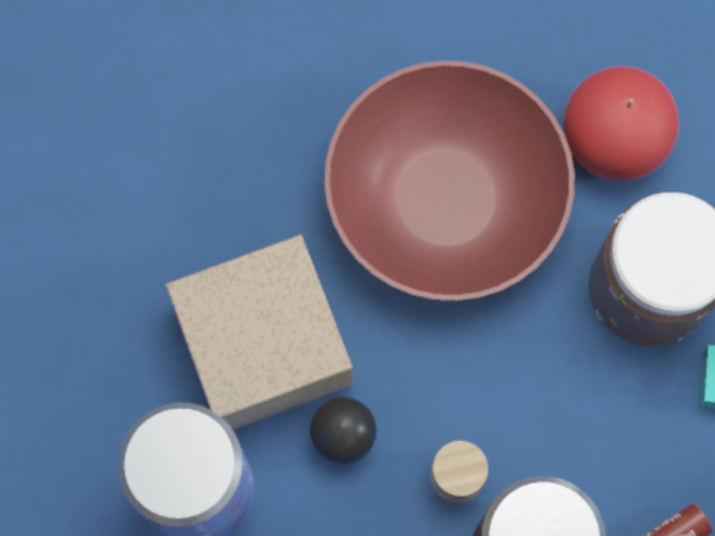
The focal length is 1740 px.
In this image, the depth of the point at x=215, y=427 is roughly 93 centimeters.
In this image, the depth of the box near x=261, y=332 is roughly 101 centimeters.
In this image, the depth of the point at x=90, y=32 is roughly 112 centimeters.
In this image, the depth of the ball near x=343, y=430 is roughly 102 centimeters.
In this image, the depth of the cylinder near x=459, y=471 is roughly 101 centimeters.
In this image, the depth of the point at x=678, y=285 is roughly 98 centimeters.
The point at x=707, y=520 lies at roughly 102 centimeters from the camera.
